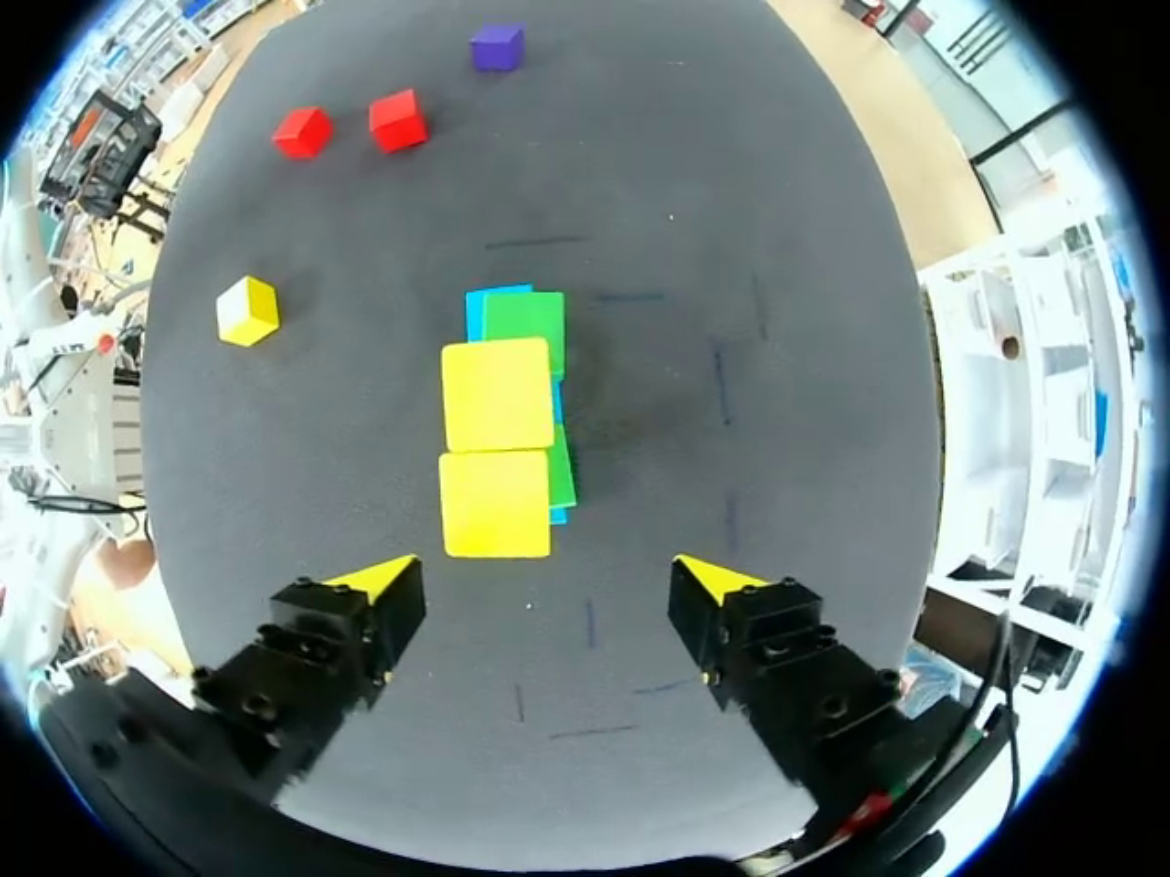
How wide is the yellow cube at x=494, y=494, for grasping purposes?
(1) 6.5 cm
(2) 3.0 cm

(2) 3.0 cm

The red cube at x=395, y=117 and the green cube at x=534, y=315: which is further from the camera?
(1) the green cube
(2) the red cube

(2) the red cube

Not the pixel distance, the real one: how far is the red cube at x=395, y=117 from the green cube at x=534, y=315?
(1) 8.5 cm
(2) 4.1 cm
(3) 17.6 cm
(4) 2.0 cm

(3) 17.6 cm

